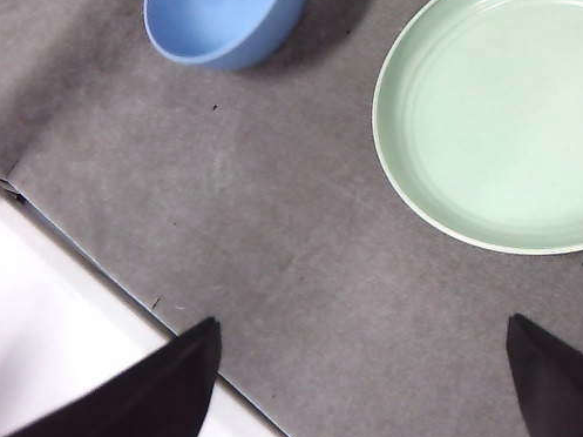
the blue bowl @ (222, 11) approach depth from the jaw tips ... 14.6 inches.
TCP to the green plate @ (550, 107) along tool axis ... 8.9 inches.
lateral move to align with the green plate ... Right by 4.6 inches.
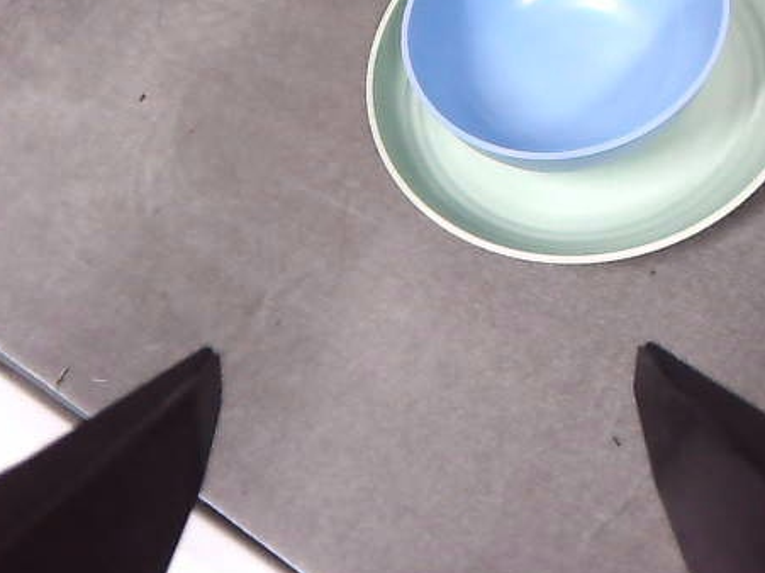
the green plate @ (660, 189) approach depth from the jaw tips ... 8.5 inches.
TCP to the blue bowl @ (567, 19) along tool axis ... 11.4 inches.
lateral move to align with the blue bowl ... Right by 2.8 inches.
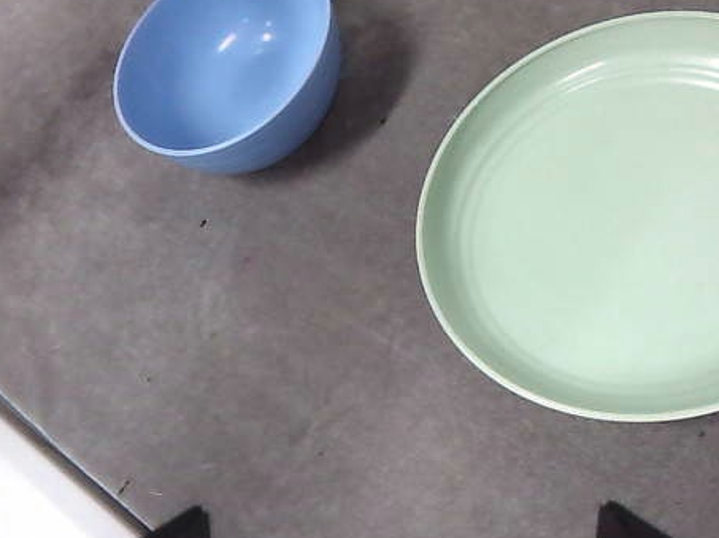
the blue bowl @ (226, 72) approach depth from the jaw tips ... 15.3 inches.
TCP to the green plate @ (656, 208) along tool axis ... 9.1 inches.
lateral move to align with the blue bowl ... Left by 4.4 inches.
